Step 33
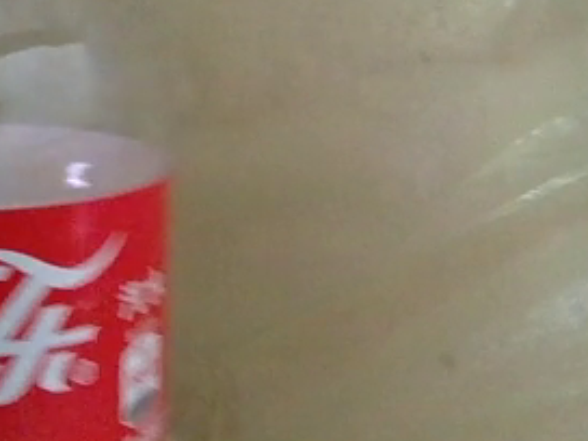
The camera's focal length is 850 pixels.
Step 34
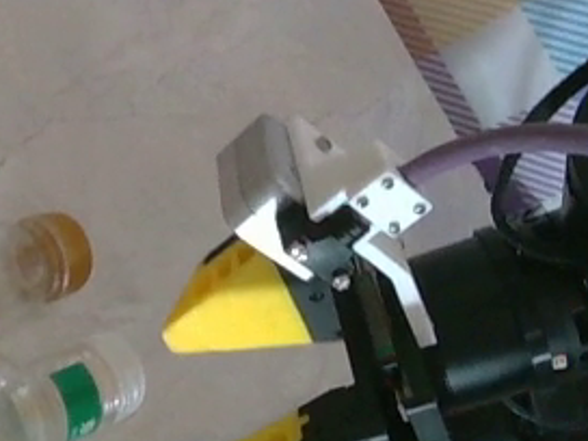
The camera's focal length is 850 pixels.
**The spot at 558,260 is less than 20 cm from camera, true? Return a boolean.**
false

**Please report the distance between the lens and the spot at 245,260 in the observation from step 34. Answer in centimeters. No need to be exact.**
34

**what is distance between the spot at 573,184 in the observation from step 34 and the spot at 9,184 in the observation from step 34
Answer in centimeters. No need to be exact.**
27

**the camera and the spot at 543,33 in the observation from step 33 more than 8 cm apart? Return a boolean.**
true

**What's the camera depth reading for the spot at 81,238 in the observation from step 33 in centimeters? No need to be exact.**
12

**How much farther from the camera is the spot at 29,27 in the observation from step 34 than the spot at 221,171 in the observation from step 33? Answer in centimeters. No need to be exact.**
27

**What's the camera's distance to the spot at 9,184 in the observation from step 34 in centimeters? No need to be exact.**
41

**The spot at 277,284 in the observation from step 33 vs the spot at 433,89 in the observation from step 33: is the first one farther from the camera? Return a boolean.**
true

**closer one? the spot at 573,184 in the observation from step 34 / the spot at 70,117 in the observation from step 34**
spot at 573,184 in the observation from step 34

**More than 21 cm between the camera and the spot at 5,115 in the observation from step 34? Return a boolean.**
true

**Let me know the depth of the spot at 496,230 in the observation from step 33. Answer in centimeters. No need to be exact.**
15

